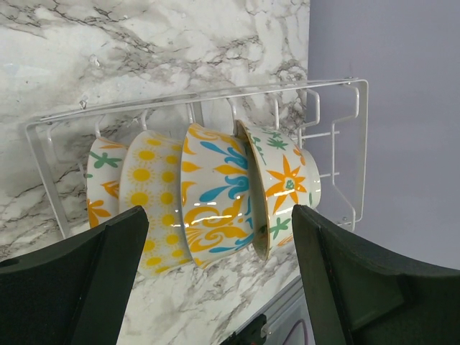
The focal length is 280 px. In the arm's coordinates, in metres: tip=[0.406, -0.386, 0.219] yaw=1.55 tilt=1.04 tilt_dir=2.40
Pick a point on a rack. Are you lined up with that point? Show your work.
Rack: pixel (40, 129)
Going straight down, the gripper lands at: (163, 196)
Gap right in the image ≈ -0.027 m
Gap up in the image ≈ 0.043 m
Image right, in the arm's axes = (cos(yaw), sin(yaw)) = (cos(1.55), sin(1.55)) = (0.021, 1.000)
Image up, in the arm's axes = (-sin(yaw), cos(yaw)) = (-1.000, 0.021)
Move = gap right × image right + gap up × image up = -0.027 × (0.021, 1.000) + 0.043 × (-1.000, 0.021) = (-0.044, -0.026) m
Goal = tip + move = (0.406, -0.386) + (-0.044, -0.026) = (0.362, -0.412) m
Length of the move = √((-0.044)² + (-0.026)²) = 0.051 m
Lined up (within 0.02 m)? 0.051 ≥ 0.02, so no
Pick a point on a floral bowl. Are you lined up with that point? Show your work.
Floral bowl: pixel (214, 181)
Going straight down, the gripper lands at: (163, 196)
Gap right in the image ≈ 0.026 m
Gap up in the image ≈ 0.009 m
Image right, in the arm's axes = (cos(yaw), sin(yaw)) = (cos(1.55), sin(1.55)) = (0.021, 1.000)
Image up, in the arm's axes = (-sin(yaw), cos(yaw)) = (-1.000, 0.021)
Move = gap right × image right + gap up × image up = 0.026 × (0.021, 1.000) + 0.009 × (-1.000, 0.021) = (-0.008, 0.026) m
Goal = tip + move = (0.406, -0.386) + (-0.008, 0.026) = (0.398, -0.360) m
Length of the move = √((-0.008)² + 0.026²) = 0.027 m
Lined up (within 0.02 m)? 0.027 ≥ 0.02, so no
